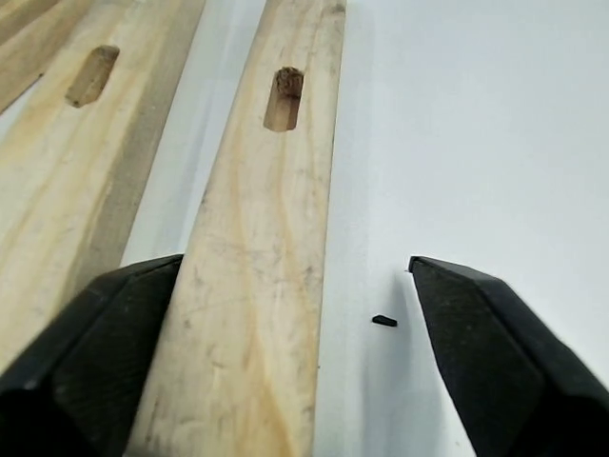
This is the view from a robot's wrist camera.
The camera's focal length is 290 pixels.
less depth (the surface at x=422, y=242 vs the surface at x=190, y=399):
The surface at x=190, y=399
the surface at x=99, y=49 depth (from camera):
10.8cm
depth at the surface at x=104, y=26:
11.4cm
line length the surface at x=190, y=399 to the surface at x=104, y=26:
14.2cm
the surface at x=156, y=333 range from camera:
7.3cm
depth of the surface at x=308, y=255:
7.6cm
